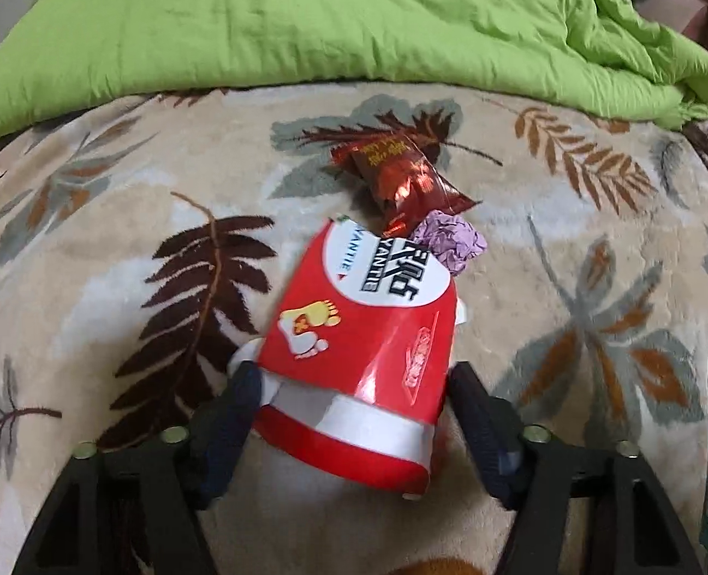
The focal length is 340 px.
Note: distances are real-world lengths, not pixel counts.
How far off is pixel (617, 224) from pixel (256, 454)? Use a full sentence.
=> The estimated distance from pixel (617, 224) to pixel (256, 454) is 9.9 in.
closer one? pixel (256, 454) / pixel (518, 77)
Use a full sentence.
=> Of pixel (256, 454) and pixel (518, 77), the one in front from the camera's view is pixel (256, 454).
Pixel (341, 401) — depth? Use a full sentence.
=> The distance between the lens and pixel (341, 401) is 4.0 in.
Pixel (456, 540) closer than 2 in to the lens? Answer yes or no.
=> no
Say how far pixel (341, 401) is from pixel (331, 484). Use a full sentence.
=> Pixel (341, 401) and pixel (331, 484) are 1.3 in apart.
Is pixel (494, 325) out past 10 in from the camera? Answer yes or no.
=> no
